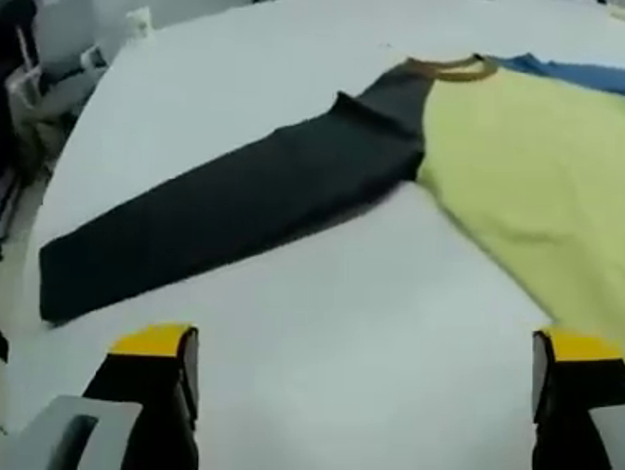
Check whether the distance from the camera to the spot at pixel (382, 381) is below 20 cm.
yes

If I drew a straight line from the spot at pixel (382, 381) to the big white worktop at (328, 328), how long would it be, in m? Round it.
0.04 m

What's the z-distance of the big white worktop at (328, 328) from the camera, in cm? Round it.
18 cm

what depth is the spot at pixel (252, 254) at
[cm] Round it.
22 cm

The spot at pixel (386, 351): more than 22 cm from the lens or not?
no

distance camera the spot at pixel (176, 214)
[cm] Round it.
25 cm

